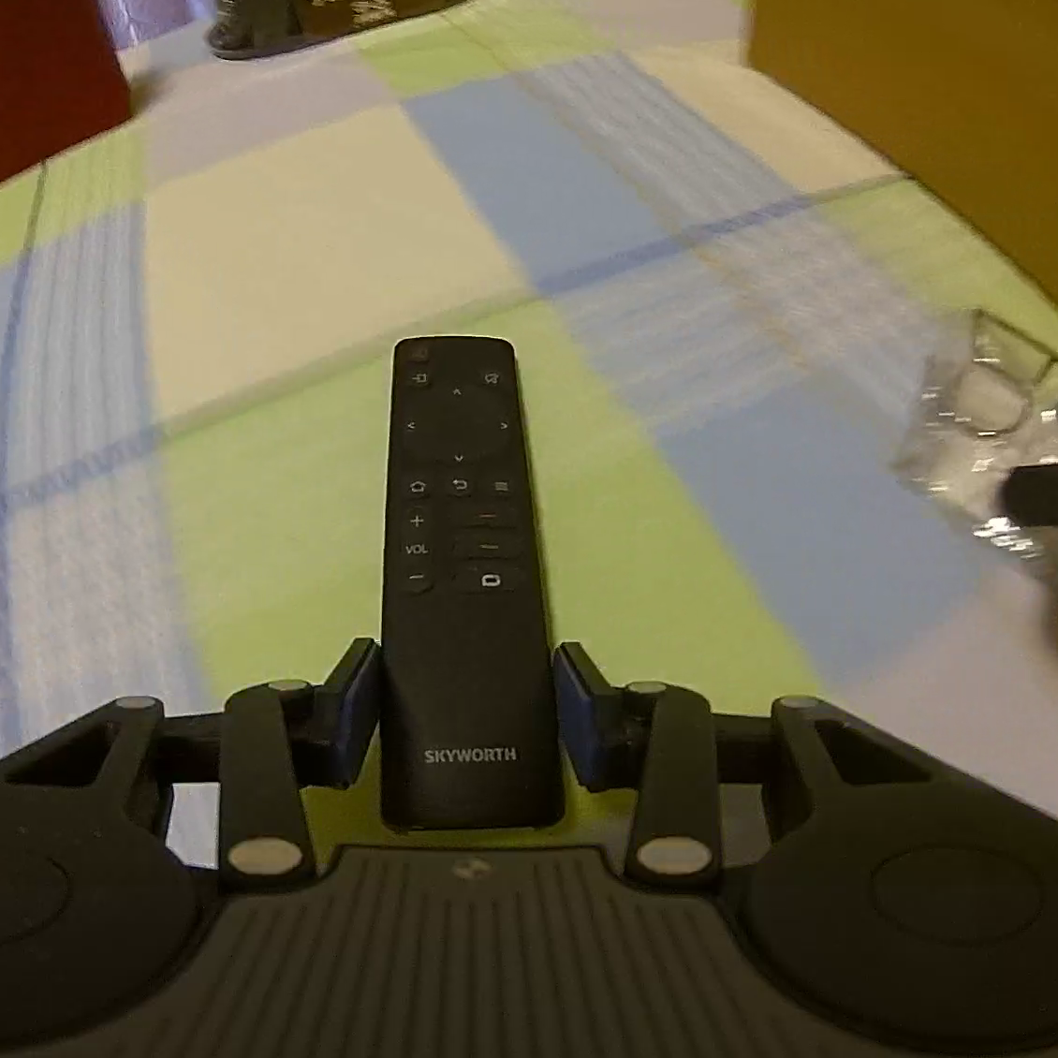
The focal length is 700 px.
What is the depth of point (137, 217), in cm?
30.4
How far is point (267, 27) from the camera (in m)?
0.382
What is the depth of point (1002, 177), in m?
0.226
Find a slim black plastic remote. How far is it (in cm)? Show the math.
Location: (463, 544)
Opposite edges: (383, 583), (545, 583)
Span in pixels = 545 − 383 = 162 px
Physical span ≈ 3.8 cm
Distance = focal length × physical span / span in pixels = 700 × 3.8 / 162 = 16.4 cm
